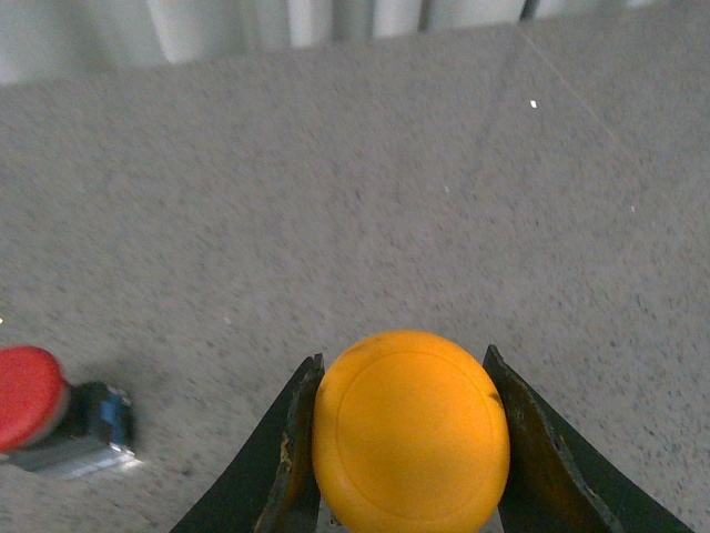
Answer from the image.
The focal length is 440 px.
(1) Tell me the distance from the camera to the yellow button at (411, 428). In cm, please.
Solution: 7.7
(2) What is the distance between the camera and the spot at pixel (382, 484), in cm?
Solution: 7.3
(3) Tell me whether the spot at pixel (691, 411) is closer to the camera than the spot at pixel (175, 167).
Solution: yes
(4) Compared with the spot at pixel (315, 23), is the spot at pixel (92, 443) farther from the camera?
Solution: no
